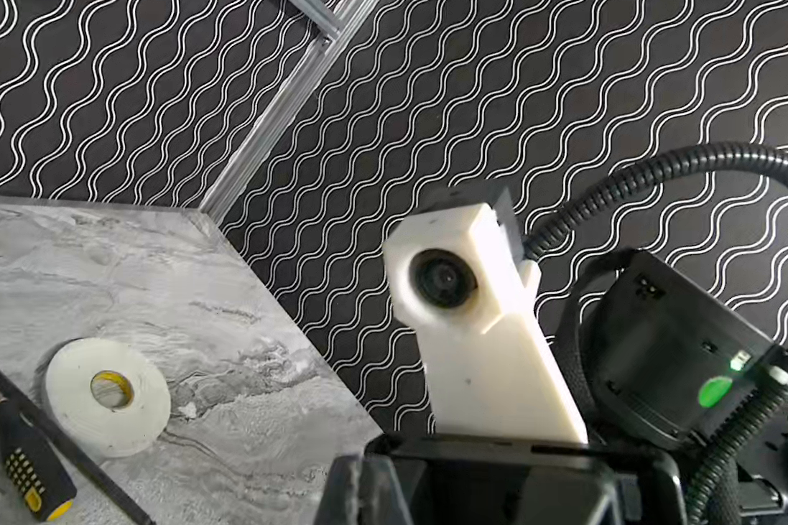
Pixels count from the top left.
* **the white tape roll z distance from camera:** 42.7 centimeters
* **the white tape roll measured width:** 11.9 centimeters
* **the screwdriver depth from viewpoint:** 34.8 centimeters
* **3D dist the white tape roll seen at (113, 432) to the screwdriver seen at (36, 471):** 8.1 centimeters
